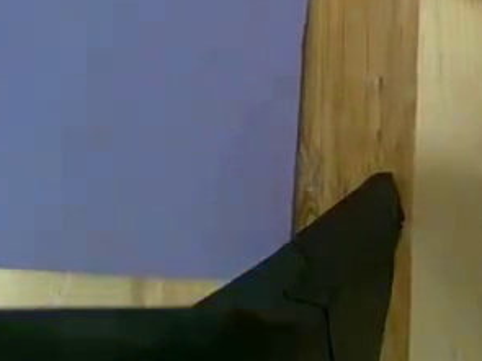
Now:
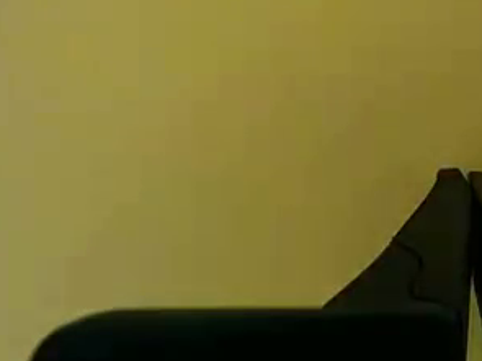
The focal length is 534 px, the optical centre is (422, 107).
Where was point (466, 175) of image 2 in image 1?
on the gripper
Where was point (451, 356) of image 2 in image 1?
on the gripper
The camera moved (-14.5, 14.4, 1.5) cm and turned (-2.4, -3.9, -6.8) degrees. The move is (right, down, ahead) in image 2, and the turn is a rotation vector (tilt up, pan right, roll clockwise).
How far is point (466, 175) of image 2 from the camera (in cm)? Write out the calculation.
Match in image 1: it moves with the camera, so can't triangulate
Depth ≈ 9.6 cm
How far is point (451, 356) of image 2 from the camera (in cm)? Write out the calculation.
Match in image 1: it moves with the camera, so can't triangulate
Depth ≈ 3.6 cm
